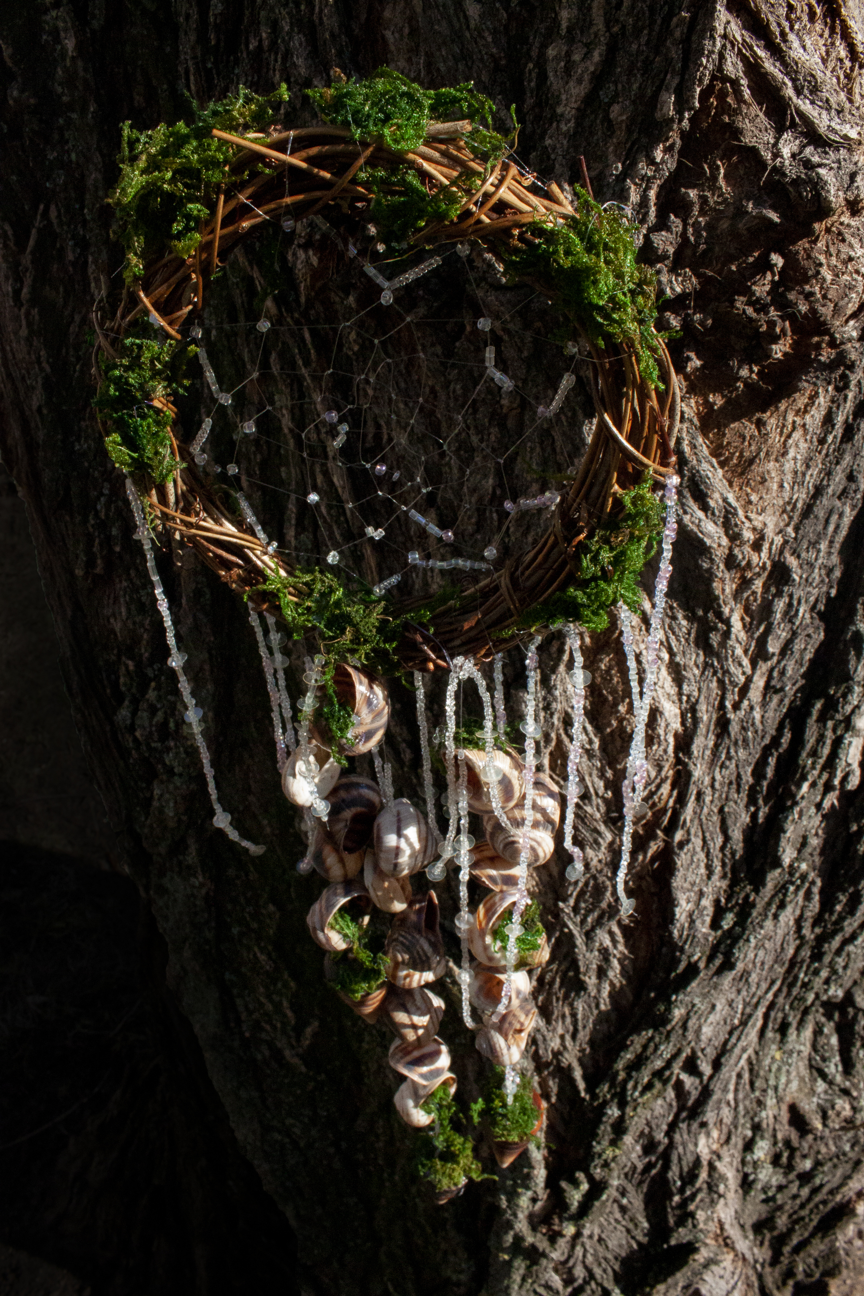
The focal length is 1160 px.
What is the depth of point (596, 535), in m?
0.454
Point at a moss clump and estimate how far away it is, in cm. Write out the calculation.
Position in the image: (179, 175)
Edges: (125, 274), (282, 85)
Size in pixels = √((282 − 125)² + (274 − 85)²) = 246 px
Real size ≈ 9.5 cm
Distance = focal length × real size ÷ size in pixels = 1160 × 9.5 ÷ 246 = 44.8 cm
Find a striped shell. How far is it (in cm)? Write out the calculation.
Position in the image: (538, 826)
Edges: (503, 856), (557, 791)
Size in pixels = √((557 − 503)² + (856 − 791)²) = 85 px
Real size ≈ 3.8 cm
Distance = focal length × real size ÷ size in pixels = 1160 × 3.8 ÷ 85 = 51.9 cm
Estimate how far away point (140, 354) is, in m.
0.466
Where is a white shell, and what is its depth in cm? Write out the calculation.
Position in the image: (402, 839)
Edges: (398, 797), (404, 874)
Size in pixels = √((404 − 398)² + (874 − 797)²) = 77 px
Real size ≈ 3.4 cm
Distance = focal length × real size ÷ size in pixels = 1160 × 3.4 ÷ 77 = 51.2 cm
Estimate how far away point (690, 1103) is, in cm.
63.9
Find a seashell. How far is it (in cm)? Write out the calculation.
Position in the image: (362, 708)
Edges: (349, 754), (364, 673)
Size in pixels = √((364 − 349)² + (754 − 673)²) = 82 px
Real size ≈ 3.5 cm
Distance = focal length × real size ÷ size in pixels = 1160 × 3.5 ÷ 82 = 49.5 cm
